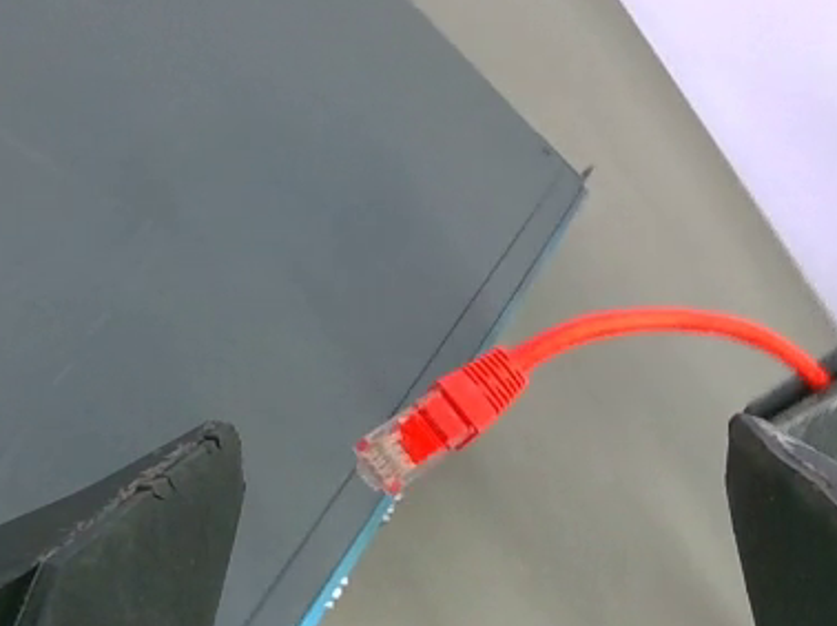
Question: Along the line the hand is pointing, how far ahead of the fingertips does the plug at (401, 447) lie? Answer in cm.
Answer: 0.9 centimetres

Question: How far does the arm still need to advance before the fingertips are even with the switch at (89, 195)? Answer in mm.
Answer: 159 millimetres

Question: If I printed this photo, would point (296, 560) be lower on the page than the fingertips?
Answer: yes

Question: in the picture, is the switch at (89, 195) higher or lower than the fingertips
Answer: higher

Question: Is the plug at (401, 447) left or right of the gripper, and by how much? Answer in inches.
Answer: left 0.6 inches

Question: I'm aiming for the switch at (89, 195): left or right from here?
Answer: left

